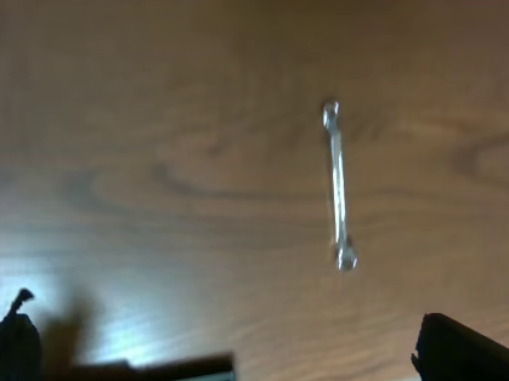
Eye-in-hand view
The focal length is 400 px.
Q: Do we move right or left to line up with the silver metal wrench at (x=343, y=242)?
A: Right.
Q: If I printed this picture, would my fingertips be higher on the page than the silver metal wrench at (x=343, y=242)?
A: No.
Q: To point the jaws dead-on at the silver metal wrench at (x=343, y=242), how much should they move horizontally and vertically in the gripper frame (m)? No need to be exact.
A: Shift 0.12m to the right and 0.13m down.
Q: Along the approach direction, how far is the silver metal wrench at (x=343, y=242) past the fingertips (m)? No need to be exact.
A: About 0.27m along the axis.
